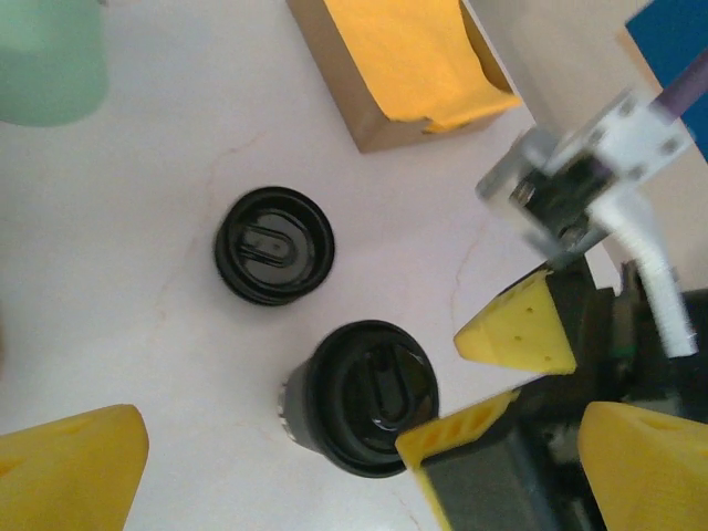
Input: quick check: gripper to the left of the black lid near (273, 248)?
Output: no
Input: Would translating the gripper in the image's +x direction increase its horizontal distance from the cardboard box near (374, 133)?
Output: no
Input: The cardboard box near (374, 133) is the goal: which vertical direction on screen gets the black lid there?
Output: up
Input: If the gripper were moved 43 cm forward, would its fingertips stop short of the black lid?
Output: no
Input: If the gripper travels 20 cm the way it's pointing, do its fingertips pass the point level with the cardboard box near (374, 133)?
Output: no
